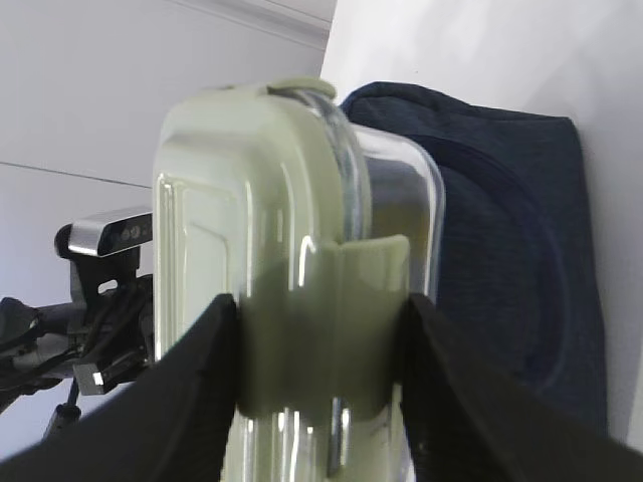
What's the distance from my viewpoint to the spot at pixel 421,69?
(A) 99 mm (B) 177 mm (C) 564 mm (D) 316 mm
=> (C)
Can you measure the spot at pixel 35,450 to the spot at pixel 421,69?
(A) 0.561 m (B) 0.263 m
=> (A)
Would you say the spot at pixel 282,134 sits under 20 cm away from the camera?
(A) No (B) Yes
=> (B)
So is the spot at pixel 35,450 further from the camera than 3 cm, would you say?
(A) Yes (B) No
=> (A)
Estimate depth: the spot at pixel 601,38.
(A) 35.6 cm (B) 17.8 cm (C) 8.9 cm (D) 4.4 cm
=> (A)
